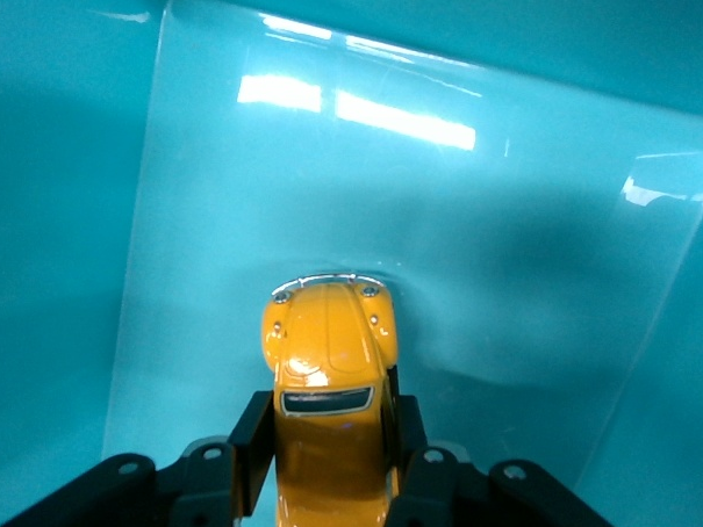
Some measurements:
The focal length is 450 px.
Operator: Please identify which of the spot at pixel 630,143 and the spot at pixel 76,354 is nearest the camera.
Robot: the spot at pixel 630,143
Operator: Say the depth of the spot at pixel 27,209.
Robot: 0.154 m
Operator: What's the distance from my viewpoint to the spot at pixel 265,367?
Robot: 0.211 m
Operator: Determine whether the spot at pixel 535,260 or the spot at pixel 499,468 is closer to the camera.
Robot: the spot at pixel 499,468
Operator: Report the depth value at the spot at pixel 397,189.
Robot: 0.183 m
Operator: So how far is the spot at pixel 397,189 from the spot at pixel 535,260?
Robot: 0.061 m
